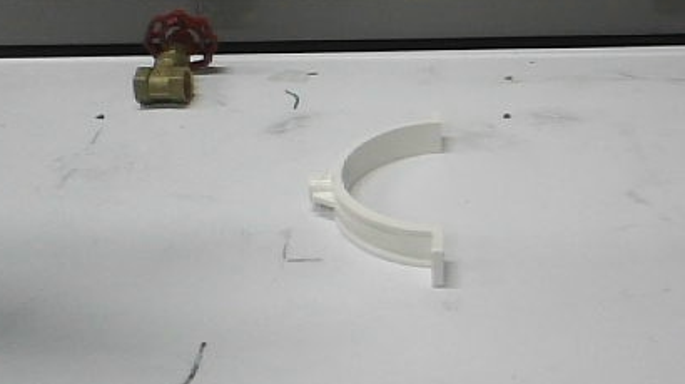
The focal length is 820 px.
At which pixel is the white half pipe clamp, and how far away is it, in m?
(388, 239), 0.399 m
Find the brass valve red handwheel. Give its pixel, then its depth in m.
(174, 37), 0.602 m
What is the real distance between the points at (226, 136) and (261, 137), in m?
0.023
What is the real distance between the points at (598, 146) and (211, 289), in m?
0.246
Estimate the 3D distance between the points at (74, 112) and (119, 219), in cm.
15.8
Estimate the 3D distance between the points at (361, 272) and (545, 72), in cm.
27.5
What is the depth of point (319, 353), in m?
0.343
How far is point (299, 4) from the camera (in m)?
0.653
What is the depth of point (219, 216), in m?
0.440
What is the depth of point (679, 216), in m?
0.435
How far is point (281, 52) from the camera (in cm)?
65.6
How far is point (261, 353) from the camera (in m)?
0.345
